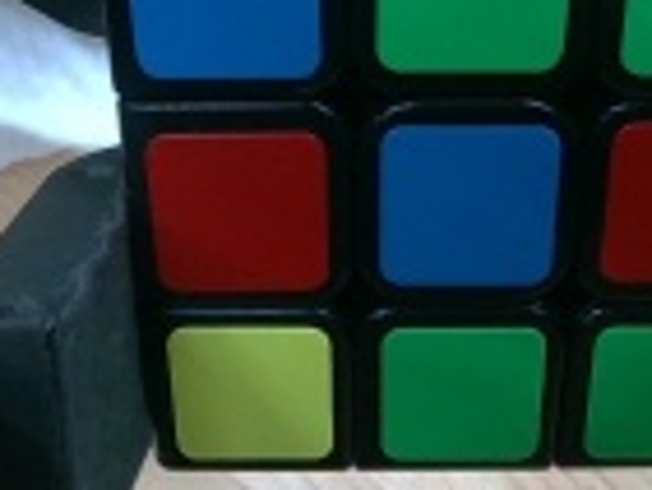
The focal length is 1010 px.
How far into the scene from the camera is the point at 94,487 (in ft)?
0.243

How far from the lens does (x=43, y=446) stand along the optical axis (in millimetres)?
68

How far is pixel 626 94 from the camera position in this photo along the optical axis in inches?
3.06

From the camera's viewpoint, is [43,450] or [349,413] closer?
[43,450]

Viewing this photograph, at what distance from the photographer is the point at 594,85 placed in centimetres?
7.7

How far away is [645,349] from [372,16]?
3.8 centimetres

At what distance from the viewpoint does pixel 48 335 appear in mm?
66

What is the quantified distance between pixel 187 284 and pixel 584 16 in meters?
0.040

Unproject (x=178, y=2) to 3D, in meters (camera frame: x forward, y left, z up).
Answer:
(0.075, 0.011, 0.018)

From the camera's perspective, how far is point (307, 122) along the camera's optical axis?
7.9cm

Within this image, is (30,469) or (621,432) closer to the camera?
(30,469)

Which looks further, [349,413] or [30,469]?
[349,413]

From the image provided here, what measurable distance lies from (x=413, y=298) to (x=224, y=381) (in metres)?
0.019

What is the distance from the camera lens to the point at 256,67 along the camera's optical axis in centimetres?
7.8

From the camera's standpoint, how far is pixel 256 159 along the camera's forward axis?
0.267 feet

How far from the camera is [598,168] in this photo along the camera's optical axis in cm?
8.0

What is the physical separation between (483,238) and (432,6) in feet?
0.066

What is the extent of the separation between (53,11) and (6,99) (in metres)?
0.025

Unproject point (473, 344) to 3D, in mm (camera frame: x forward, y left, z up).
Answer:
(88, -13, -8)

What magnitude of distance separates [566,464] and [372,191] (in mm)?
34

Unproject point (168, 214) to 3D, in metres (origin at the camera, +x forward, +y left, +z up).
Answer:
(0.084, 0.013, 0.003)
